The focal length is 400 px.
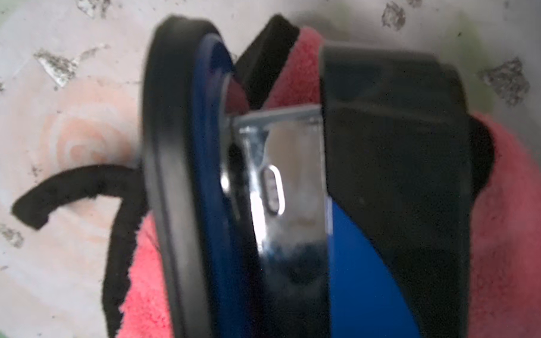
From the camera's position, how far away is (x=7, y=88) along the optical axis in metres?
0.136

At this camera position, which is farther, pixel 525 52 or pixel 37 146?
pixel 37 146

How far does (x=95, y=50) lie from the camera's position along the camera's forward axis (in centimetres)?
13.1

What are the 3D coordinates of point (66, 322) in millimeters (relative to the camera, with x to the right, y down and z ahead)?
(-69, 49, 152)

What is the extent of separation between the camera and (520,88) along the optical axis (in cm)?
11.9

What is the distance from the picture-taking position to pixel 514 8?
0.114 metres

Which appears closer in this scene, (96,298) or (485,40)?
(485,40)

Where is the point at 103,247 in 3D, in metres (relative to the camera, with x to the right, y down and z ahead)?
(-0.054, 0.024, 0.144)

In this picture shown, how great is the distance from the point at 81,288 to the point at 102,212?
0.088ft

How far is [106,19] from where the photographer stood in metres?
0.128

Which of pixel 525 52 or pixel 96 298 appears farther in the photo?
pixel 96 298

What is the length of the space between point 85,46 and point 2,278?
0.079 m

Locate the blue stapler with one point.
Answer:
(370, 299)

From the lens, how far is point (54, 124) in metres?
0.137

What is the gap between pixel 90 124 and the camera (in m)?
0.136

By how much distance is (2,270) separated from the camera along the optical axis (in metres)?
0.150

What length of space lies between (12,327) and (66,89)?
80mm

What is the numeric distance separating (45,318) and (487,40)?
0.562ft
